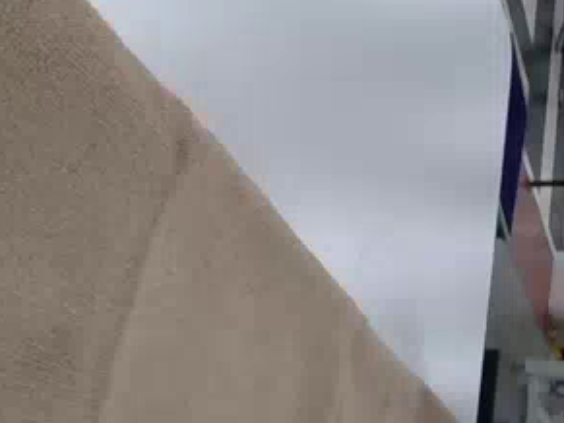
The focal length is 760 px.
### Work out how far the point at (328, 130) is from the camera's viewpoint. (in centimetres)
The camera is 44.6 centimetres from the point at (328, 130).

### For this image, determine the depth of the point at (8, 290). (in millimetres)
Close to 218 millimetres.

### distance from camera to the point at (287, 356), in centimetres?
Maybe 36.5 centimetres.

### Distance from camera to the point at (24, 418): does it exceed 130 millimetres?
Yes.

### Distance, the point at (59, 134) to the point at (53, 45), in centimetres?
Around 2.7 centimetres, point to point.

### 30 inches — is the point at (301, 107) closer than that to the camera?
Yes.

